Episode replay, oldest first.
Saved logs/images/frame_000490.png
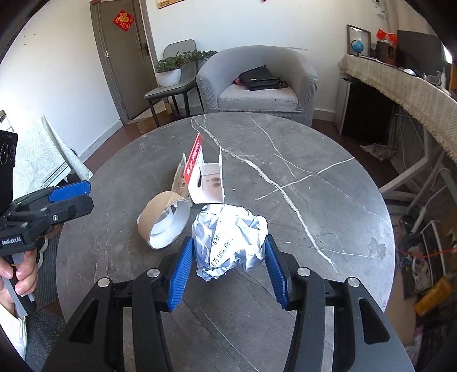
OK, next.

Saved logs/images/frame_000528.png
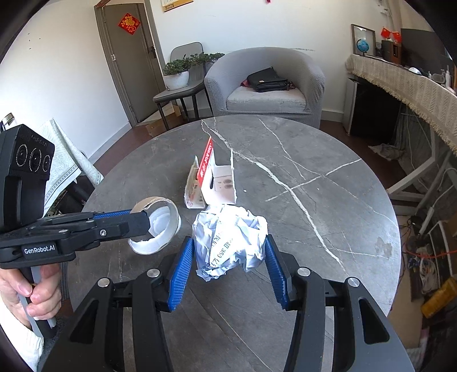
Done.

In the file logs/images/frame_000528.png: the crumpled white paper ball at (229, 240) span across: 4.6 centimetres
